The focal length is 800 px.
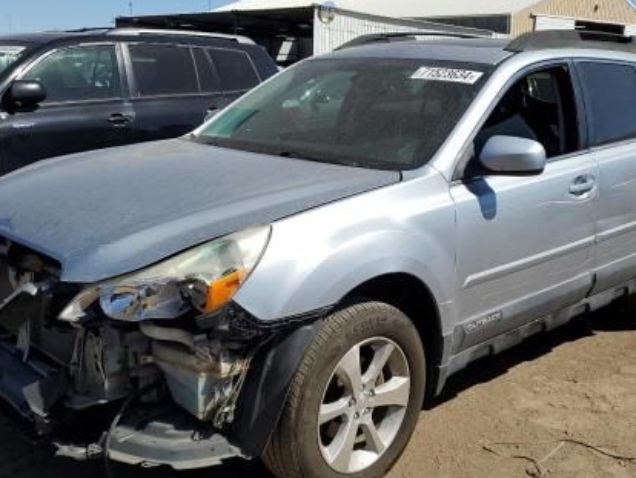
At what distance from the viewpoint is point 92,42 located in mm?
6736

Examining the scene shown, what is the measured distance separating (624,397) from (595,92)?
5.44 ft

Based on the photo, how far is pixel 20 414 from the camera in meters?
2.81

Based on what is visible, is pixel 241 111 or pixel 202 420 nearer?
pixel 202 420

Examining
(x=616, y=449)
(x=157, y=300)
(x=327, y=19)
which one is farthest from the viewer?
(x=327, y=19)

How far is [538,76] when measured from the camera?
409 centimetres

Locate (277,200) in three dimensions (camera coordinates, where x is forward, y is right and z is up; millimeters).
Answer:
(2992, -152, 144)

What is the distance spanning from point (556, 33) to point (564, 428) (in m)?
2.11

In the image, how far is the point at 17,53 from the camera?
21.5 ft

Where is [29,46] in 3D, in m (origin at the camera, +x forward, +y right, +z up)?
(6.53, -2.34, 1.56)

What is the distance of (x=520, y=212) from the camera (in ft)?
12.0

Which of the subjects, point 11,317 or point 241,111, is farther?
point 241,111

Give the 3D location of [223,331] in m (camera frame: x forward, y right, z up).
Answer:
(2.61, -0.31, -0.30)

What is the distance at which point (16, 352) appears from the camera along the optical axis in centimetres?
311

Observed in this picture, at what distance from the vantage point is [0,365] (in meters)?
3.07

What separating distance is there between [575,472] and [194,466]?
1723 millimetres

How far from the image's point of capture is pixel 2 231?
309 cm

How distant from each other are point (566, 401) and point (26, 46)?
5.02 meters

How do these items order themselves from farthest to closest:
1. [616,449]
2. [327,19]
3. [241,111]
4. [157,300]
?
[327,19]
[241,111]
[616,449]
[157,300]

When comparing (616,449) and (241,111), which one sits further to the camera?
(241,111)

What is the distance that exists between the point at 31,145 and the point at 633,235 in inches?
175

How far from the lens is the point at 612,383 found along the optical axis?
436 cm

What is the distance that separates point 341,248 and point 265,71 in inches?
205
